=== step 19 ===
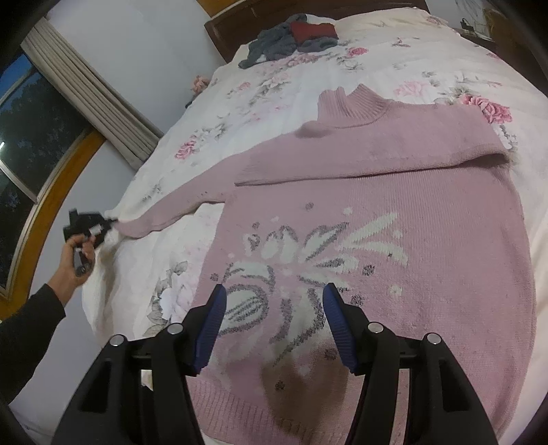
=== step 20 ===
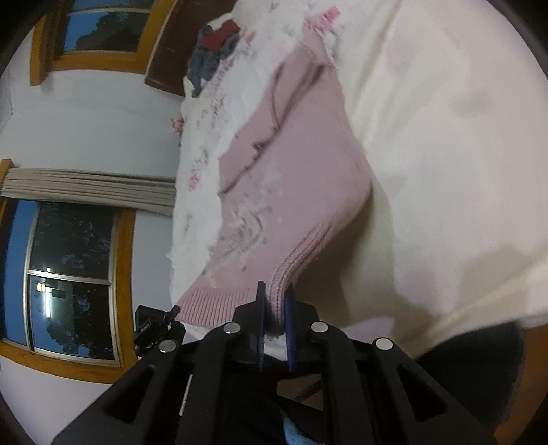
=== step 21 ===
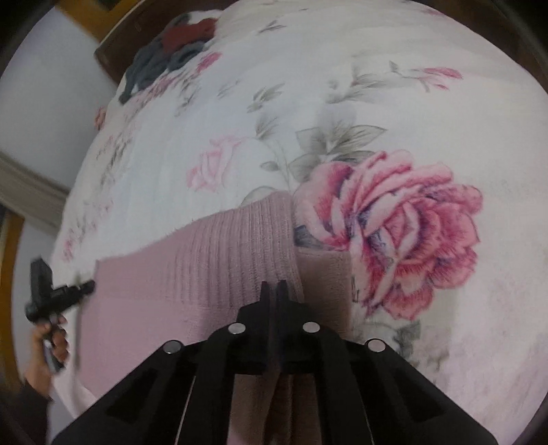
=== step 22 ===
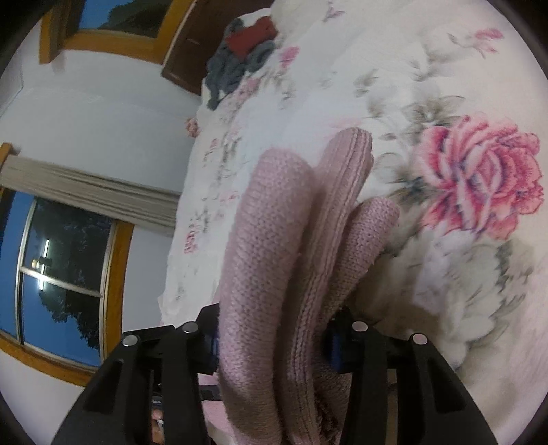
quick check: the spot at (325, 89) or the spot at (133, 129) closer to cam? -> the spot at (325, 89)
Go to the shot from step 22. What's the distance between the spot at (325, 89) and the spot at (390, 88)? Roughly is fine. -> 5 inches
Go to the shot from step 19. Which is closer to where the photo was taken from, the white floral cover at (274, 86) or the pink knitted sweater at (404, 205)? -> the pink knitted sweater
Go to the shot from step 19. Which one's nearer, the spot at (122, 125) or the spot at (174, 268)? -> the spot at (174, 268)
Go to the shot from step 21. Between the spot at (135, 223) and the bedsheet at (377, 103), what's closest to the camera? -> the bedsheet at (377, 103)
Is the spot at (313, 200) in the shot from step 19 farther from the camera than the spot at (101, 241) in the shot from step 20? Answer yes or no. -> no
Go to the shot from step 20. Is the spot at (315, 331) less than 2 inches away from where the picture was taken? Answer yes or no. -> no
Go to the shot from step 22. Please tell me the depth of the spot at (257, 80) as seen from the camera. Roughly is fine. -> 23 inches
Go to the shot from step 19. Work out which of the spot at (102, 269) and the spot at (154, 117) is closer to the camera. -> the spot at (102, 269)
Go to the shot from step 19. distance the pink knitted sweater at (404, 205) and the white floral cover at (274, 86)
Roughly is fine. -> 27 inches
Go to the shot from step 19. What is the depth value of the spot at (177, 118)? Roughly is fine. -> 60 inches
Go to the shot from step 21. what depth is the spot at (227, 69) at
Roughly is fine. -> 12 inches
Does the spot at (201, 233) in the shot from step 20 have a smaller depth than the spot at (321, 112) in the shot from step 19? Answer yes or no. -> no
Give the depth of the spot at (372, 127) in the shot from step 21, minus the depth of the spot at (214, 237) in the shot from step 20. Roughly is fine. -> -19 inches
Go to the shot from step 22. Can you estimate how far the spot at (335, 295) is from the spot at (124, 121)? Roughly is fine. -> 85 inches
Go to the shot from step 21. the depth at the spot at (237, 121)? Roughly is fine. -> 8 inches
